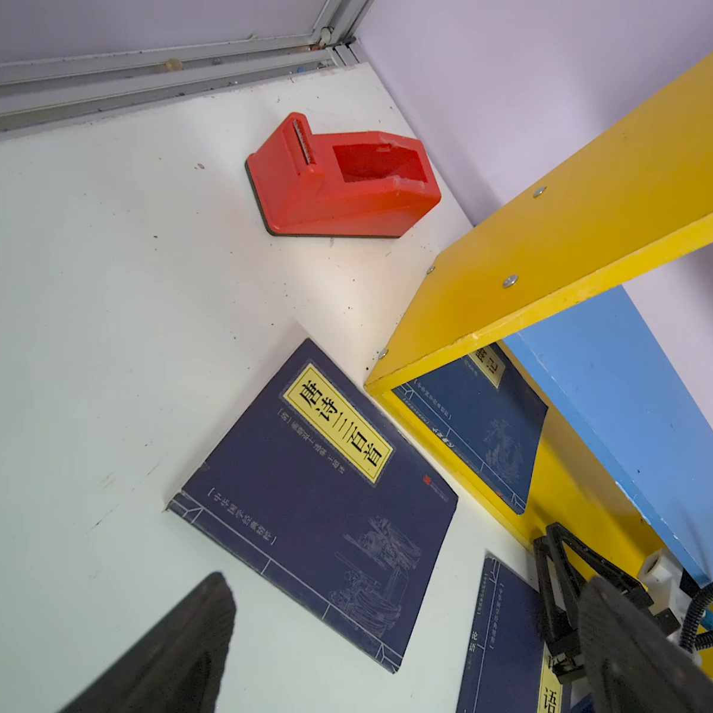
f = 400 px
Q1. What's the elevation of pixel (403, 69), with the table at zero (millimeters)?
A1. ~24mm

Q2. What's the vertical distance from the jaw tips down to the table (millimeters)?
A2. ~186mm

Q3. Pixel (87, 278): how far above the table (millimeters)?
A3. ~0mm

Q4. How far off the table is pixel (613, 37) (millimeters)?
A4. ~218mm

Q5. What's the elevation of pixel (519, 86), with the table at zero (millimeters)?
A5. ~124mm

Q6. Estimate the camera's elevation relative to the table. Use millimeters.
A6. ~268mm

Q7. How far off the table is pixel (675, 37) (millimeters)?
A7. ~259mm

